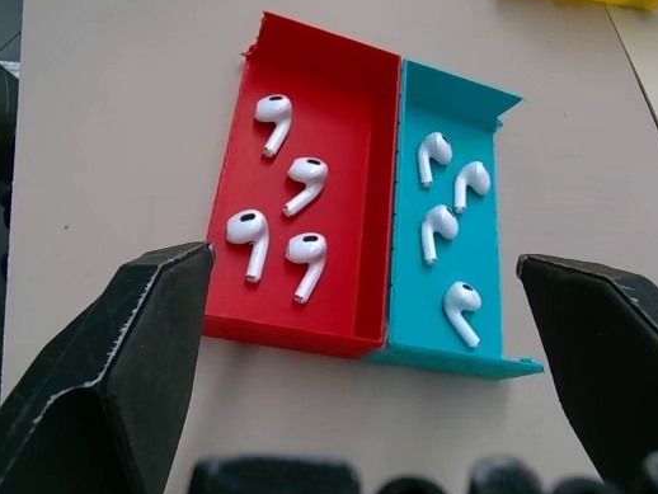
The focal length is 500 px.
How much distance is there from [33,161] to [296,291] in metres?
0.119

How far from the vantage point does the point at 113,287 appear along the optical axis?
0.235 feet

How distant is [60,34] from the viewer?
226 millimetres

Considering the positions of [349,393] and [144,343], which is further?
[349,393]

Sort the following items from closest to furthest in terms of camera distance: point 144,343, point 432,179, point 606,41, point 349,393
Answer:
point 144,343
point 349,393
point 432,179
point 606,41

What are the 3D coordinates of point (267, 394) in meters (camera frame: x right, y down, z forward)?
(-0.024, 0.057, 0.195)

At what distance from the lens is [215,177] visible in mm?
224

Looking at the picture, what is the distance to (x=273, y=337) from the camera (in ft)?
0.628

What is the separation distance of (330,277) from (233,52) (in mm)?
126

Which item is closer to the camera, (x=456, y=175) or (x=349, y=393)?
(x=349, y=393)

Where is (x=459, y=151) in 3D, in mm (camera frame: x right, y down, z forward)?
(71, -52, 272)

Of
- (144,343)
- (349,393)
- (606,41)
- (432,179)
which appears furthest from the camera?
(606,41)

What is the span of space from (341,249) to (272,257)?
0.032 metres

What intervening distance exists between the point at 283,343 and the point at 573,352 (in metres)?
0.129

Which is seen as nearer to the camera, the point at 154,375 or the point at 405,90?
the point at 154,375

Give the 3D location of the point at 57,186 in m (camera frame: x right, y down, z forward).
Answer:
(-0.109, -0.025, 0.201)

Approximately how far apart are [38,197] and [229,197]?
75 mm

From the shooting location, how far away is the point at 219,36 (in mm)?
253

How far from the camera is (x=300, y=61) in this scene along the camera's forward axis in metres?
0.250

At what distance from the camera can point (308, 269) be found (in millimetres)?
217

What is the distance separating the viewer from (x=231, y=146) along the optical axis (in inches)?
9.07

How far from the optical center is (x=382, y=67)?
0.249 metres

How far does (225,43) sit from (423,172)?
120 mm
